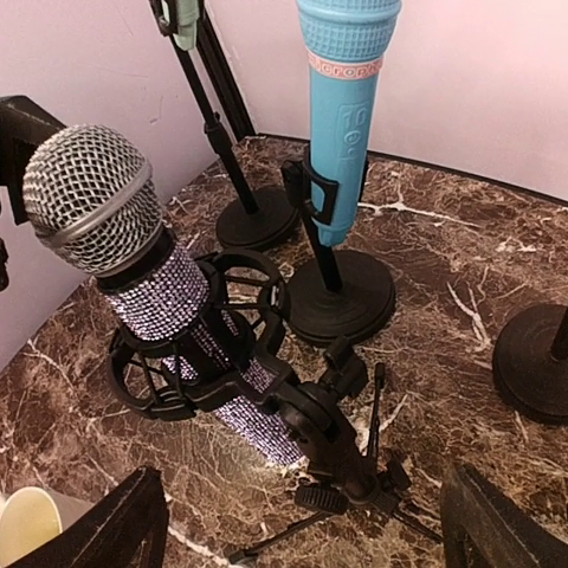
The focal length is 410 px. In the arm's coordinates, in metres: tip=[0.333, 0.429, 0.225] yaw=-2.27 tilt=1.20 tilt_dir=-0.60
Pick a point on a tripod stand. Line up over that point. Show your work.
Tripod stand: at (341, 473)
Going straight down, the gripper lands at: (376, 552)
Offset right in the image ≈ 0.002 m
Offset up in the image ≈ 0.018 m
Image right, in the arm's axes = (cos(yaw), sin(yaw)) = (cos(-2.27), sin(-2.27)) = (-0.644, -0.765)
Image up, in the arm's axes = (-sin(yaw), cos(yaw)) = (0.765, -0.644)
Move = offset right × image right + offset up × image up = 0.002 × (-0.644, -0.765) + 0.018 × (0.765, -0.644) = (0.012, -0.013) m
Goal = tip + move = (0.333, 0.429) + (0.012, -0.013) = (0.345, 0.416) m
Distance to move = √(0.012² + (-0.013)²) = 0.018 m
Lined up before the move (within 0.02 m)? 0.018 < 0.02, so yes
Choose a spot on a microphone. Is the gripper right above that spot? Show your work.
Microphone: at (91, 201)
Going straight down, the gripper lands at: (376, 552)
Offset right in the image ≈ -0.059 m
Offset up in the image ≈ 0.075 m
Image right, in the arm's axes = (cos(yaw), sin(yaw)) = (cos(-2.27), sin(-2.27)) = (-0.644, -0.765)
Image up, in the arm's axes = (-sin(yaw), cos(yaw)) = (0.765, -0.644)
Move = offset right × image right + offset up × image up = -0.059 × (-0.644, -0.765) + 0.075 × (0.765, -0.644) = (0.095, -0.003) m
Goal = tip + move = (0.333, 0.429) + (0.095, -0.003) = (0.428, 0.426) m
Distance to move = √(0.095² + (-0.003)²) = 0.095 m
Lined up (within 0.02 m)? 0.095 ≥ 0.02, so no
